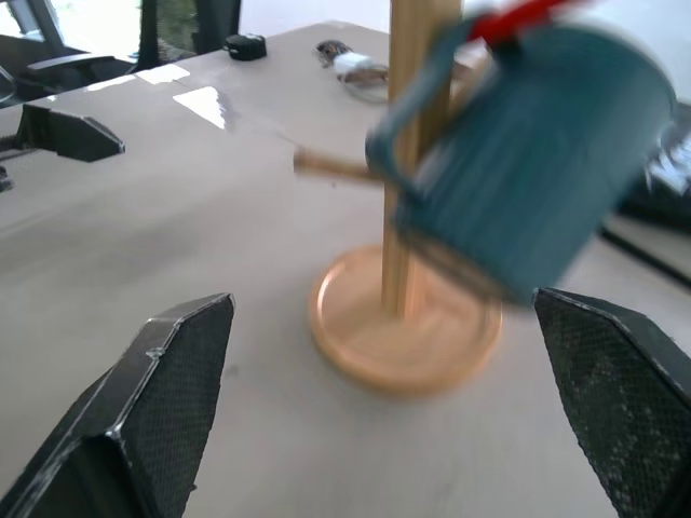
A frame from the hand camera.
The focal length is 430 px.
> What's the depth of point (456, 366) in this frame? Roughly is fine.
Approx. 24 centimeters.
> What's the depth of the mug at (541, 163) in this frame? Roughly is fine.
Approx. 15 centimeters.
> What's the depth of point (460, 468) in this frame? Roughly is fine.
Approx. 21 centimeters.
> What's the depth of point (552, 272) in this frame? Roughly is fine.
Approx. 15 centimeters.
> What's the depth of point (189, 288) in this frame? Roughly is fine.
Approx. 31 centimeters.
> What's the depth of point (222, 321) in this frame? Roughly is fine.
Approx. 9 centimeters.
